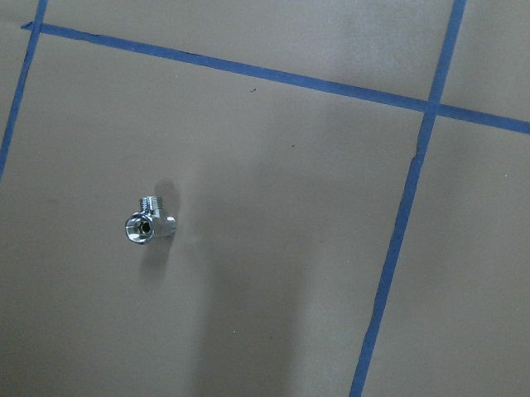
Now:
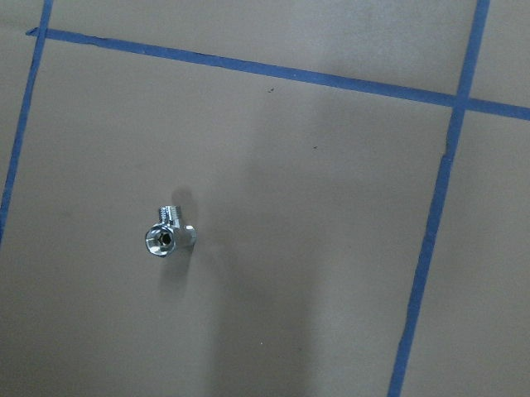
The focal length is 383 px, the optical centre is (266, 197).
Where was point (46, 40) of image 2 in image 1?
[41, 35]
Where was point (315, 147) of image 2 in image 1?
[293, 146]
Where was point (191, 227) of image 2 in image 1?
[172, 219]
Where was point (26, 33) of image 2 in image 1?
[22, 27]
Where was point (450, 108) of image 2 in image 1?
[422, 113]
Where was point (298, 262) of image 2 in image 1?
[273, 255]
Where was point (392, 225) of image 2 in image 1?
[362, 222]
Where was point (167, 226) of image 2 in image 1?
[147, 215]
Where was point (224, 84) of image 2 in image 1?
[208, 83]
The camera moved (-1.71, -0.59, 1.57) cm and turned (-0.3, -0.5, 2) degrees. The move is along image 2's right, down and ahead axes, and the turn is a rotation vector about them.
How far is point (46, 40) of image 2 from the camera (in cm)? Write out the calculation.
Match in image 1: (41, 35)
Lens distortion: small
Corrected for the turn = (41, 35) rotated by (0.3, 0.5, -2) degrees = (39, 41)
Shift in x = 39 − 46 = -7 px, too small to triangulate
Depth ≈ 38.1 cm
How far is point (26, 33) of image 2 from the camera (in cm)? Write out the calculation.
Match in image 1: (22, 27)
Lens distortion: small
Corrected for the turn = (22, 27) rotated by (0.3, 0.5, -2) degrees = (20, 34)
Shift in x = 20 − 26 = -6 px, too small to triangulate
Depth ≈ 38.5 cm
